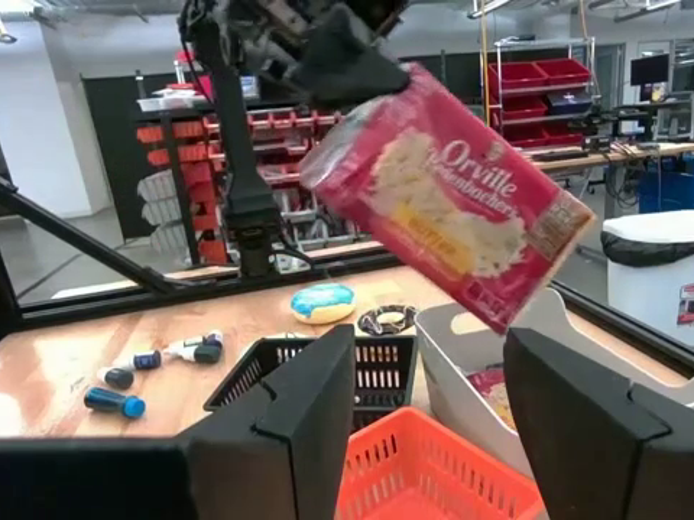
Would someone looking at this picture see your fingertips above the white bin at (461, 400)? yes
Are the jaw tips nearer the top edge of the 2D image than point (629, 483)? yes
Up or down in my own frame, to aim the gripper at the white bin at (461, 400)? down
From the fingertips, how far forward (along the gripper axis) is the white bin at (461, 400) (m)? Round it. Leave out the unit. 0.16
